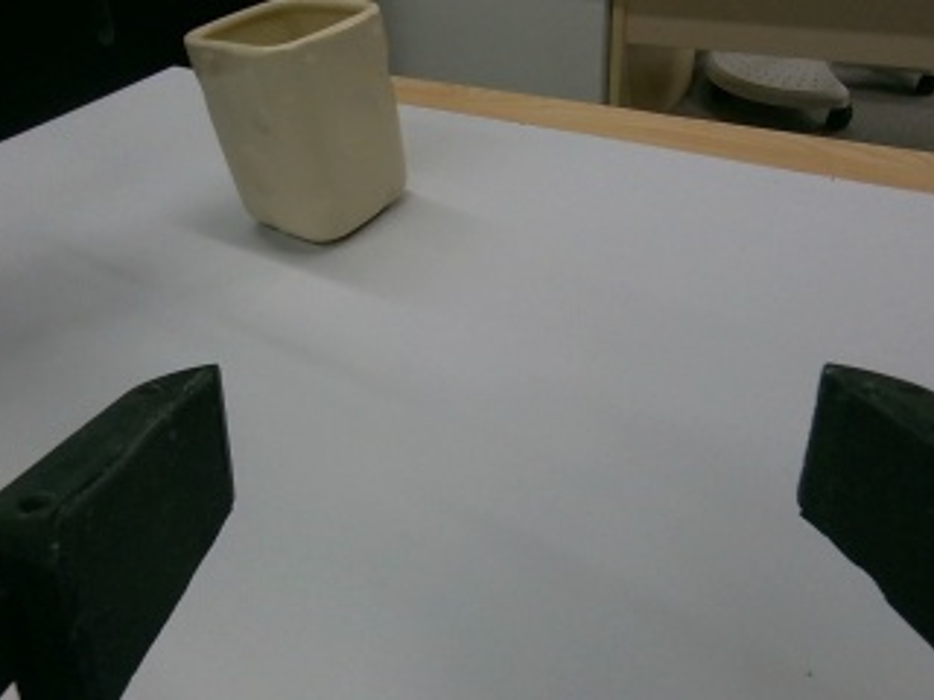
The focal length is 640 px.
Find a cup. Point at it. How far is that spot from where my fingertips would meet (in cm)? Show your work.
Where the fingertips would meet: at (506, 398), depth ≈ 11.2 cm
Cup: at (293, 56), depth ≈ 28.3 cm
Forward = object depth - fingertip depth = 28.3 - 11.2 = 17.1 cm
Right of the fingertips ≈ -8.2 cm
Down from the fingertips ≈ -14.1 cm
Straight-line distance = √(forward² + right² + down²) = √(17.1² + (-8.2)² + (-14.1)²) = 23.6 cm
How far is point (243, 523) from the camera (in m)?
0.226
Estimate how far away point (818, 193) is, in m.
0.345
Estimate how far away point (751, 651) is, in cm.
17.7
